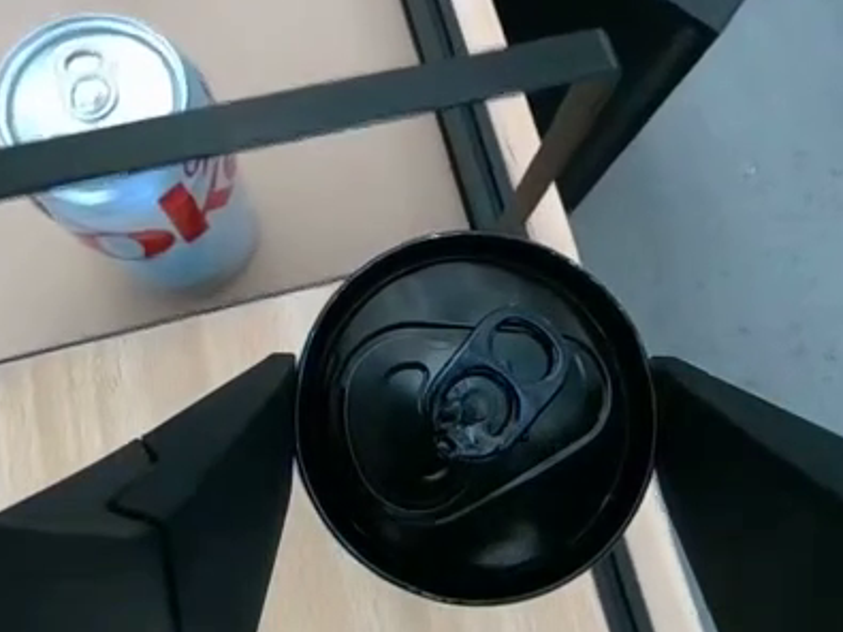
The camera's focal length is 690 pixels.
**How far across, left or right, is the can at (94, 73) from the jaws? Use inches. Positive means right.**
-3.9

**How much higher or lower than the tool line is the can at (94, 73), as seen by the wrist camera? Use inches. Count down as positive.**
-1.5

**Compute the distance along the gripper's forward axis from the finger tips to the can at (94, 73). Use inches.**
4.2

